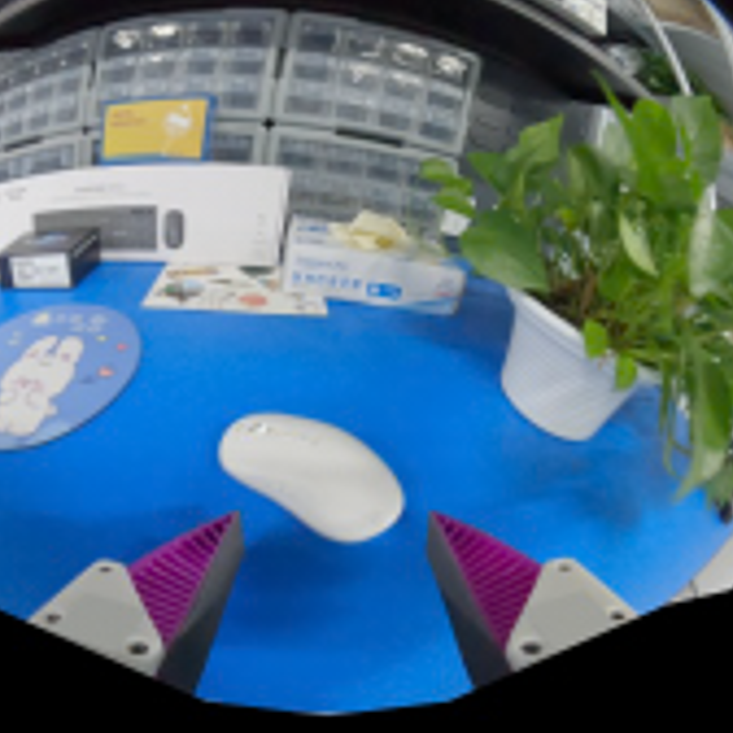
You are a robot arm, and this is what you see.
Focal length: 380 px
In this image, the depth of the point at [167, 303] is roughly 0.37 m.
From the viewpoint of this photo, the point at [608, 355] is 0.24 m away.
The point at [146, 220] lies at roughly 0.41 m from the camera.
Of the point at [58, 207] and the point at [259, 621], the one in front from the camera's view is the point at [259, 621].
